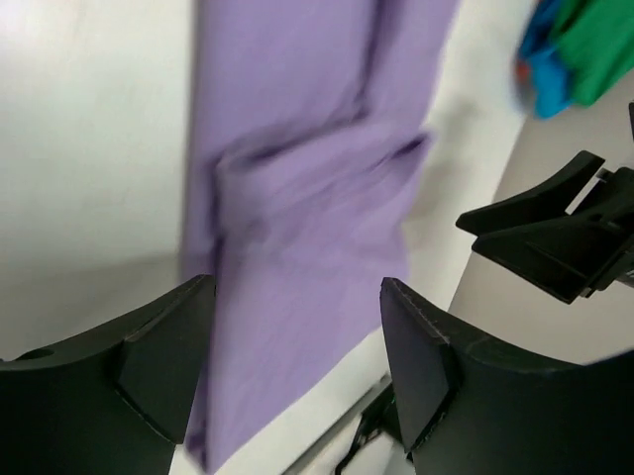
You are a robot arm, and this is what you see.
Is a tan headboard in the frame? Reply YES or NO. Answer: NO
Could you figure out which of the point at (571, 74) and the point at (18, 217) is farther away? Tell me briefly. Answer: It's the point at (571, 74).
Where in the image can you see the lavender t-shirt? Answer: (297, 198)
